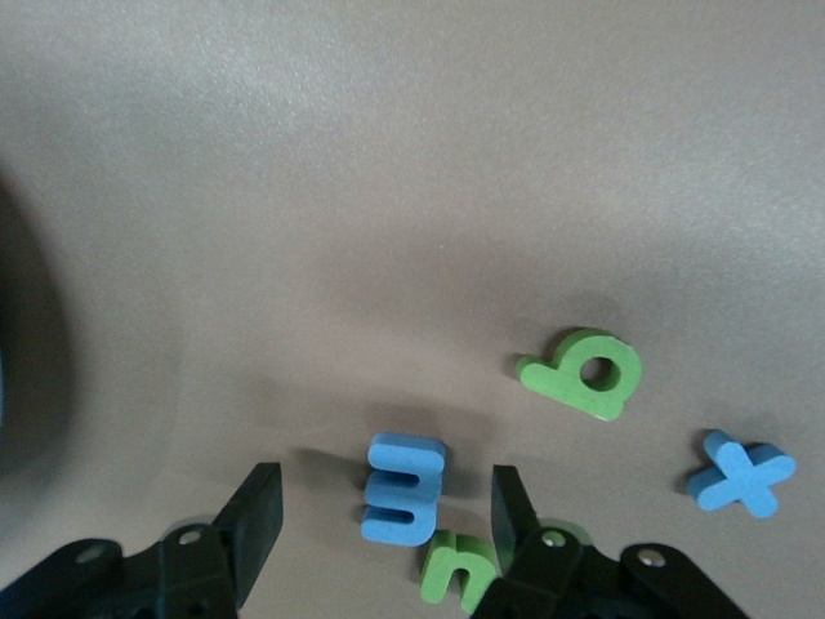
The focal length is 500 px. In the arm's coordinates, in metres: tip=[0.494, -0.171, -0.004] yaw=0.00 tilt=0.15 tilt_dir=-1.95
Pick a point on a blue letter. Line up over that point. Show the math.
Blue letter: pixel (406, 488)
Spot straight below the gripper: (385, 504)
Error right in the image ≈ 0.008 m
Error up in the image ≈ 0.007 m
Image right, in the arm's axes = (cos(yaw), sin(yaw)) = (cos(0.00), sin(0.00)) = (1.000, 0.000)
Image up, in the arm's axes = (-sin(yaw), cos(yaw)) = (0.000, 1.000)
Move = error right × image right + error up × image up = 0.008 × (1.000, 0.000) + 0.007 × (0.000, 1.000) = (0.008, 0.007) m
Target = tip + move = (0.494, -0.171) + (0.008, 0.007) = (0.502, -0.164) m
Length of the move = √(0.008² + 0.007²) = 0.011 m
Lined up to begin with (within 0.02 m)? 0.011 < 0.02, so yes
